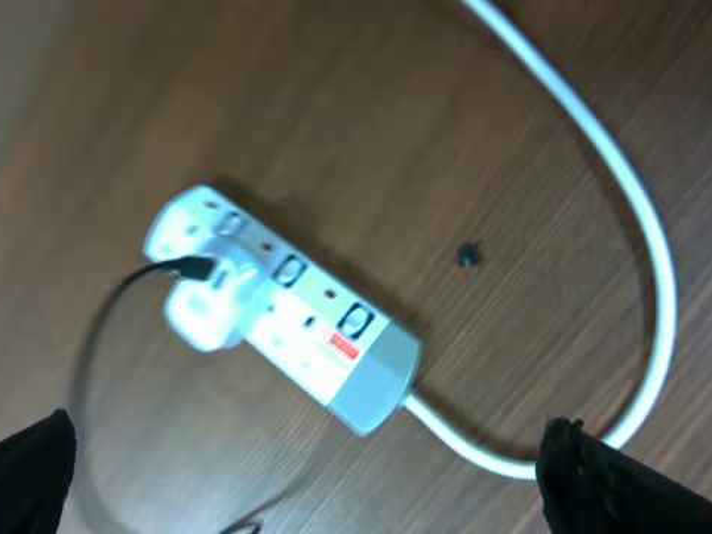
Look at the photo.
Input: How far apart sideways are the gripper tips and the white adapter block located at (x=270, y=301), and in what direction, in cm? Tell me briefly.
Output: Around 2.5 centimetres to the left.
Input: In the direction the fingers point, how far is the white adapter block located at (x=270, y=301) ahead of the jaws, in cm? Answer in a sentence.
Output: I'd say 20.2 centimetres.
